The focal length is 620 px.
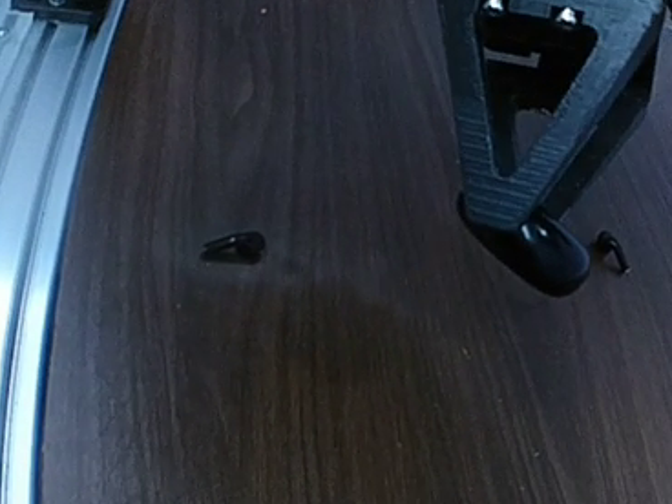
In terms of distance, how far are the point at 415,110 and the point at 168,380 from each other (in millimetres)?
258

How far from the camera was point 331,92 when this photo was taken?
414 millimetres

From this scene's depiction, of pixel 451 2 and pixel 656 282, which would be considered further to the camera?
pixel 656 282

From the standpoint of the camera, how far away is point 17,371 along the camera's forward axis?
0.253 metres

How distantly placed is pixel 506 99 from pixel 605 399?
0.761 ft

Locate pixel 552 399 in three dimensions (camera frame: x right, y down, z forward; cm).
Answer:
(12.1, 8.4, 32.9)

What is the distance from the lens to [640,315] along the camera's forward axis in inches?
15.19

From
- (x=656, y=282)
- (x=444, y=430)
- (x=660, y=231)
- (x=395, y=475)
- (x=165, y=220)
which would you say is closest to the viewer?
(x=395, y=475)

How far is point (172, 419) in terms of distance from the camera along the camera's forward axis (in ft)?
0.874

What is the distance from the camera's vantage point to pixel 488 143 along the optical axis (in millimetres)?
168

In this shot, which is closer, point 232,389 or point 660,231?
point 232,389

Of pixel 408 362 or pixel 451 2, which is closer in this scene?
pixel 451 2

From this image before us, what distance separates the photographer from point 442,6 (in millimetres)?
167

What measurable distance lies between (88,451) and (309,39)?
320 mm

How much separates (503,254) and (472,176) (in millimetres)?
25

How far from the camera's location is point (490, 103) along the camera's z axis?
17.2 centimetres

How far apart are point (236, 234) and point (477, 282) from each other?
143 millimetres

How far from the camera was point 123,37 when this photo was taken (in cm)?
38.6

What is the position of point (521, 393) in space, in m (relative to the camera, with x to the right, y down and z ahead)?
(0.101, 0.078, 0.325)

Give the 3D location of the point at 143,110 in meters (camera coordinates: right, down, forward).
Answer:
(-0.118, -0.084, 0.357)

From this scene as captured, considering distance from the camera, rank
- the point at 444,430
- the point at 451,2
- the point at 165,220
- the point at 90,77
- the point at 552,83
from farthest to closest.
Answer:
the point at 90,77 → the point at 165,220 → the point at 444,430 → the point at 552,83 → the point at 451,2

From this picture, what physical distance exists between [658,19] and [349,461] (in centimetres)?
22.5

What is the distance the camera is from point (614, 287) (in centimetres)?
39.3
